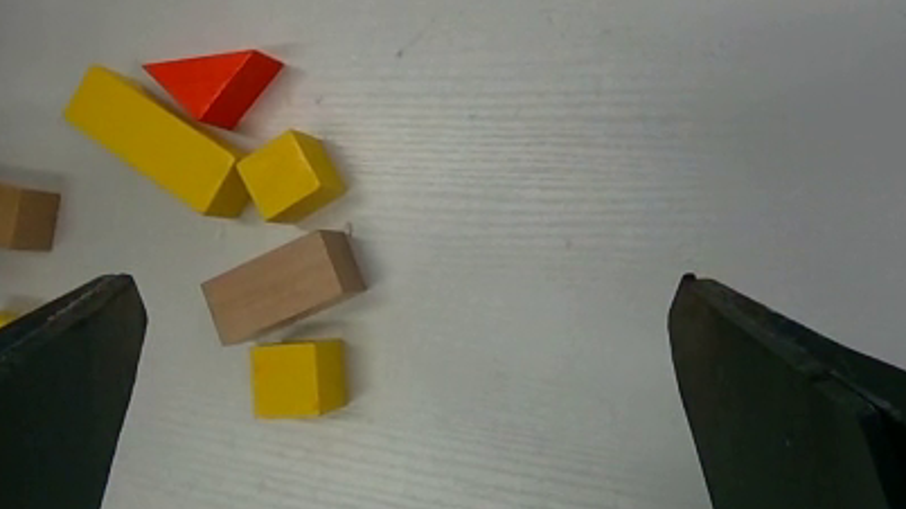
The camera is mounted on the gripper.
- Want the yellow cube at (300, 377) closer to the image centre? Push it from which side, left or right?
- left
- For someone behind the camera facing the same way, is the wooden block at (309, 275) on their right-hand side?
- no
